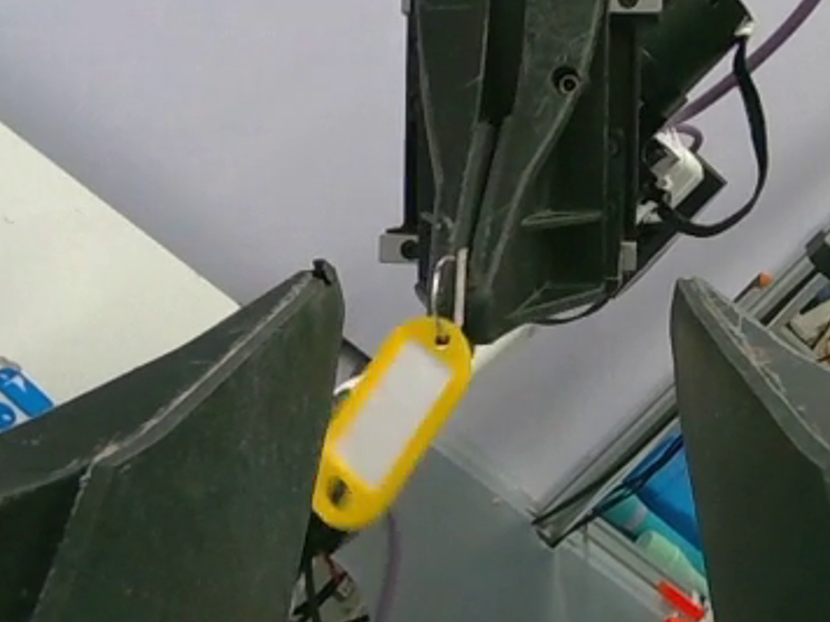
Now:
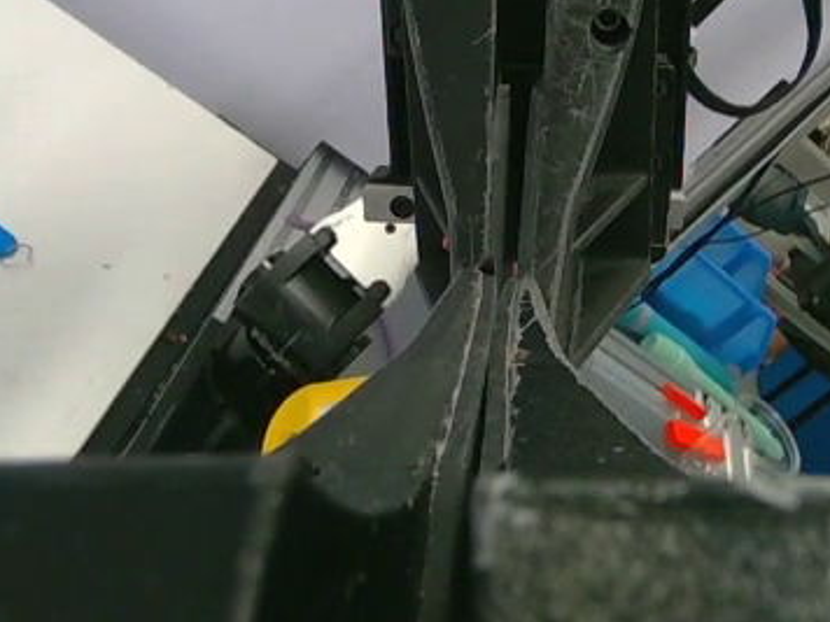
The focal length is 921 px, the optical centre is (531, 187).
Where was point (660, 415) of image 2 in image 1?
[658, 613]
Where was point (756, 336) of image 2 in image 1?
hidden
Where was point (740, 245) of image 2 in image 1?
hidden
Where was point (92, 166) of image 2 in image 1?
[124, 342]
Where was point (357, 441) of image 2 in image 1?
on the gripper
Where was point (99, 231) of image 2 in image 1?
hidden
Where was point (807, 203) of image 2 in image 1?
hidden
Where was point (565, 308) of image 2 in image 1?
moved
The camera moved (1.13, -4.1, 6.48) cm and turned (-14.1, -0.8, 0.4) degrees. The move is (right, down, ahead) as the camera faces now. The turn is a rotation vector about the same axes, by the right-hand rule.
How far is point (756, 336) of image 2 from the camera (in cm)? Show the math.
Same point in image 1: hidden, so can't triangulate
Depth by eye ≈ 112.8 cm
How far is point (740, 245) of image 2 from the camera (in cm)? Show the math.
Same point in image 1: hidden, so can't triangulate
Depth by eye ≈ 120.3 cm
